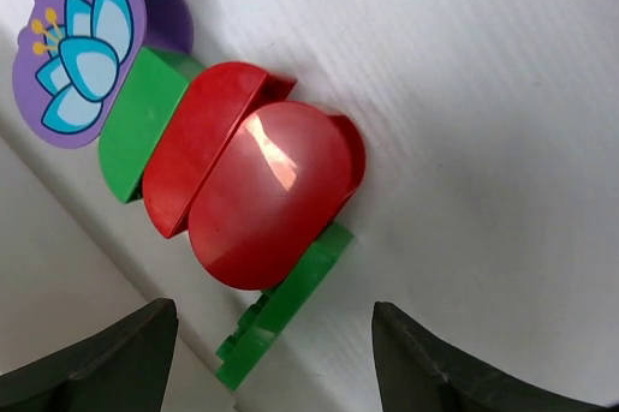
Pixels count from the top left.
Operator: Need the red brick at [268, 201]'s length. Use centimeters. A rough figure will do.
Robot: 6 cm end to end.
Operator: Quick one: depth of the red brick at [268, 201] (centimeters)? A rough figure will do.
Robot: The red brick at [268, 201] sits about 14 cm away.
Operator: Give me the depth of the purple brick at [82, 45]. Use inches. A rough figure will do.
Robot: 6 in, roughly.
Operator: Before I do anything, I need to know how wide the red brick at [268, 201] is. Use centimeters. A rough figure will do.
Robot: Somewhere near 4 cm.
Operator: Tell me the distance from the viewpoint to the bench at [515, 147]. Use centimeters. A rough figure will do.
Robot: Estimated at 15 cm.
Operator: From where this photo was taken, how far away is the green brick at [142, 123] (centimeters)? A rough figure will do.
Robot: Estimated at 15 cm.
